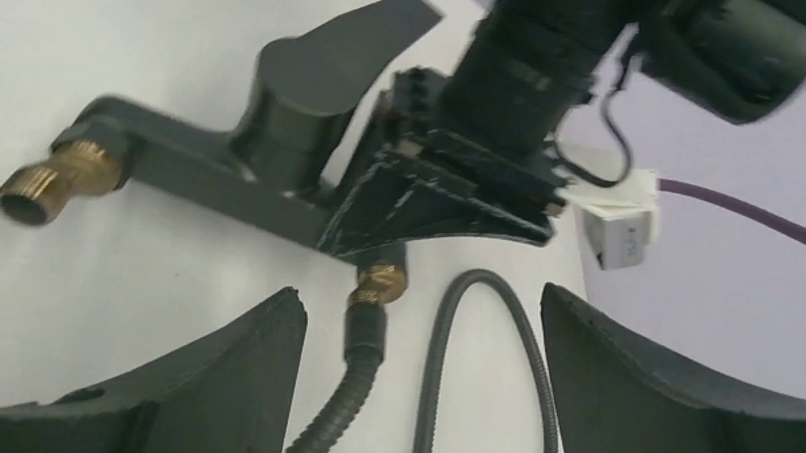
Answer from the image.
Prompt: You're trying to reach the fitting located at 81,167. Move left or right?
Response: For the fitting located at 81,167, it's left.

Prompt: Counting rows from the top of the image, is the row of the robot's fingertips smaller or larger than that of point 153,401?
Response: The row number is smaller for the robot's fingertips.

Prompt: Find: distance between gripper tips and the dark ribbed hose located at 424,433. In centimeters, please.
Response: I estimate 28.3 centimeters.

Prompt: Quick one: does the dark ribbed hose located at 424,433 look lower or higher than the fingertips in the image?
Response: The dark ribbed hose located at 424,433 is lower in the image.

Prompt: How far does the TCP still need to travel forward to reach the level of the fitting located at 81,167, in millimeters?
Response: About 82 millimeters, forward only.

